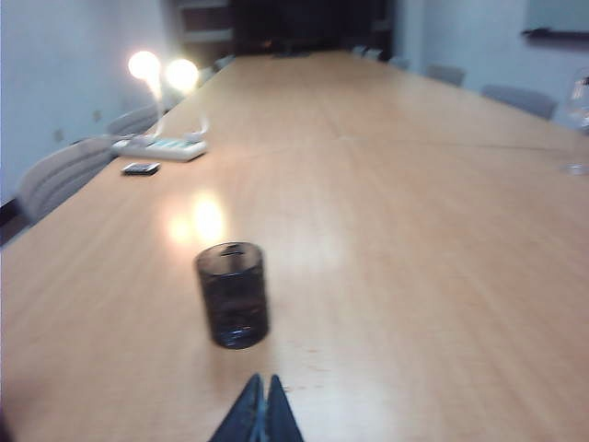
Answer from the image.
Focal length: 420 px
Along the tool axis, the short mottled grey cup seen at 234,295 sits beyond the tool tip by 27.2 cm.
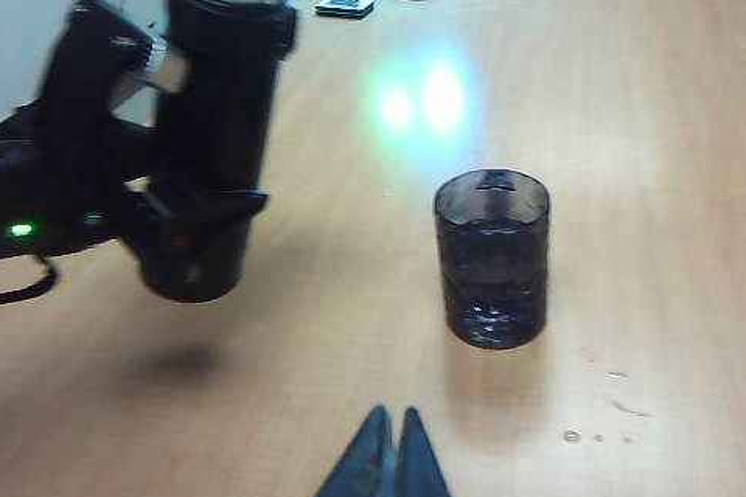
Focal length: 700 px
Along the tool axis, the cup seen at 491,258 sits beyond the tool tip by 27.7 cm.
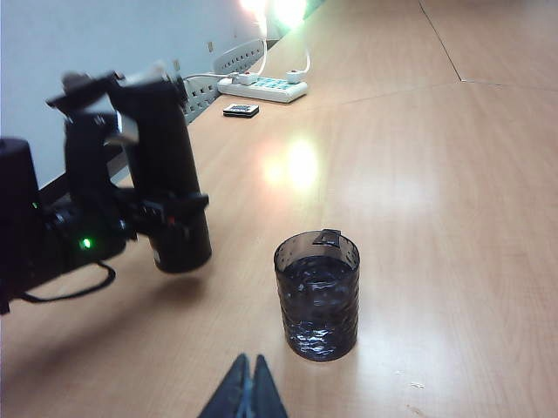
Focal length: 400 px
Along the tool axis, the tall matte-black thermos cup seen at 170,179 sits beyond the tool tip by 29.1 cm.
